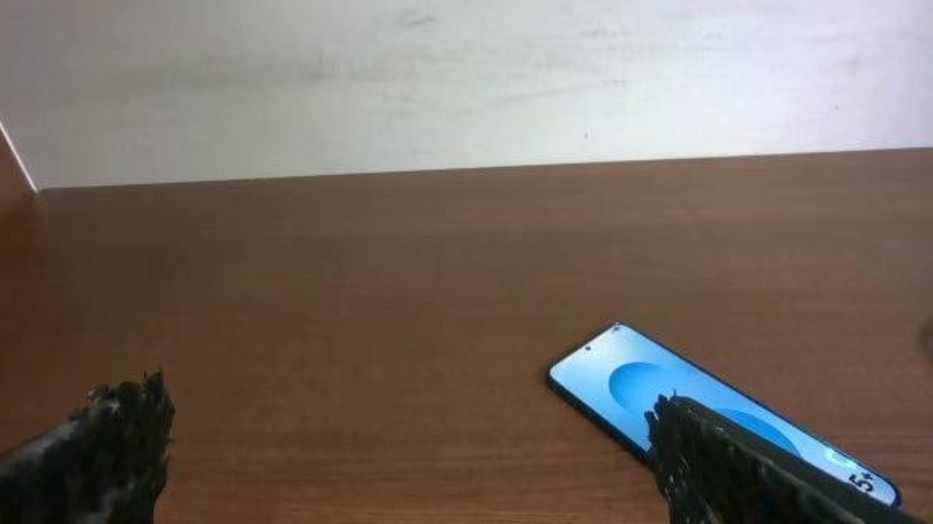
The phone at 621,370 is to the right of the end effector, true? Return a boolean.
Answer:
True
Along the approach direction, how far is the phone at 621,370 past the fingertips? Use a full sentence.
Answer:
The axial distance from the jaws to the phone at 621,370 is 17.7 cm.
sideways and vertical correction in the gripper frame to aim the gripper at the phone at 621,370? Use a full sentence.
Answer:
Aligning the claw with the phone at 621,370 in gripper coordinates takes 12.2 cm right and 14.0 cm down.
